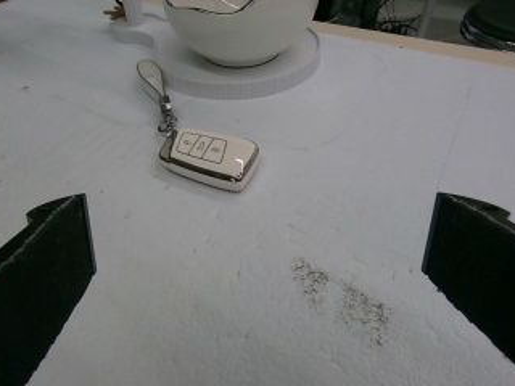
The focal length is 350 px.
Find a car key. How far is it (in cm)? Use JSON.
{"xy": [211, 156], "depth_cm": 22.4}
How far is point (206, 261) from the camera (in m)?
0.187
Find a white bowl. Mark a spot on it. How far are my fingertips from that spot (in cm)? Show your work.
Where the fingertips would meet: at (247, 219), depth: about 11.2 cm
White bowl: at (238, 31), depth: about 26.7 cm
Forward = object depth - fingertip depth = 26.7 - 11.2 = 15.5 cm
Right of the fingertips: about 0.6 cm
Down from the fingertips: about -13.3 cm
Distance = sqrt(forward^2 + right^2 + down^2) = sqrt(15.5^2 + 0.6^2 + (-13.3)^2) = 20.4 cm
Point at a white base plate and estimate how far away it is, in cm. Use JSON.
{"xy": [198, 78], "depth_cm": 30.6}
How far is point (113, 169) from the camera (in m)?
0.246
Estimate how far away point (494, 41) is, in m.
0.808
